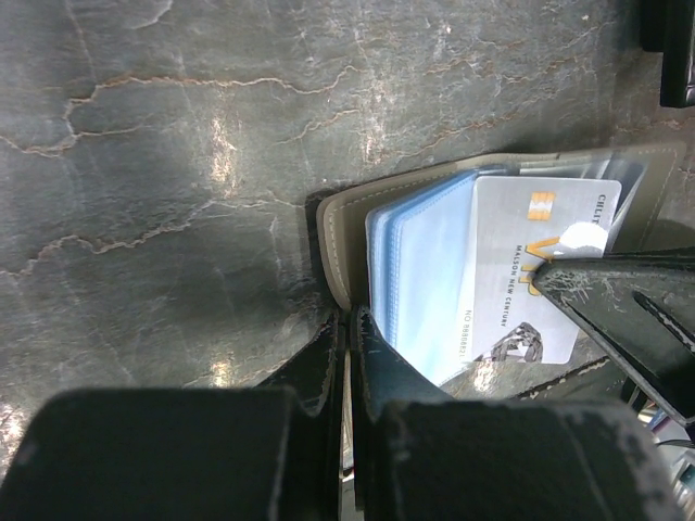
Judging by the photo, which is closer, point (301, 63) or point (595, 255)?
point (301, 63)

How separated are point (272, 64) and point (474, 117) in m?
0.077

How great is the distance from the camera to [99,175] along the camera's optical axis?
9.6cm

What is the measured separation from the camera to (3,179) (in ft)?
0.286

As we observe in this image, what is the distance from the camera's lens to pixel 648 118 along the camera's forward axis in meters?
0.216

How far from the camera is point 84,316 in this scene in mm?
106

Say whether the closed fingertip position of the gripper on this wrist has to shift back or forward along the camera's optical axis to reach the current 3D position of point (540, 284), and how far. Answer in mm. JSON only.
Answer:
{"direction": "forward", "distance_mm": 21}

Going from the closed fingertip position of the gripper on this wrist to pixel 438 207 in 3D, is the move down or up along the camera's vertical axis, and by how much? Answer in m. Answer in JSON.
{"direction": "up", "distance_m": 0.038}

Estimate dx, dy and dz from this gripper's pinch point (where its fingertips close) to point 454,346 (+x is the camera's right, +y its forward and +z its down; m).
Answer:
(0.045, 0.032, 0.017)

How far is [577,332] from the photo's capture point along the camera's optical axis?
18.5 cm

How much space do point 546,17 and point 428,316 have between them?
0.116m

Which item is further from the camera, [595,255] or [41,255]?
[595,255]

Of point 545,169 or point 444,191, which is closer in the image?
point 444,191

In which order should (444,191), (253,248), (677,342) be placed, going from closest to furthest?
(253,248) < (444,191) < (677,342)

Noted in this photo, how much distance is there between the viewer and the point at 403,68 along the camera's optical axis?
128 millimetres

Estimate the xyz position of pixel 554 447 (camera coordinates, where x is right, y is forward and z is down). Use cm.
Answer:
(1.5, 3.1, 1.4)

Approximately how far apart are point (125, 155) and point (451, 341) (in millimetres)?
137

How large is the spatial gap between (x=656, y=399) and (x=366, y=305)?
0.404 ft

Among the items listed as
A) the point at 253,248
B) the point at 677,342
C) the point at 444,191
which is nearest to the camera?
the point at 253,248

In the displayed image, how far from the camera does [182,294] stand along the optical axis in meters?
0.118

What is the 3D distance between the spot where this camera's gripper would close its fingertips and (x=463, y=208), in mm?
57

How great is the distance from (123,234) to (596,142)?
0.661 ft

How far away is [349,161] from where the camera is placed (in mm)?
130

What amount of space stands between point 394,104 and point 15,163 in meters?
0.098

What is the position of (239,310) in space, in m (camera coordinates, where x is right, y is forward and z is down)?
(-0.035, 0.130, 0.015)

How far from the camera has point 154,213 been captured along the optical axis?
4.17 inches

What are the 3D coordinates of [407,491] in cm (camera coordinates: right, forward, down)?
(0.4, 3.0, 1.6)
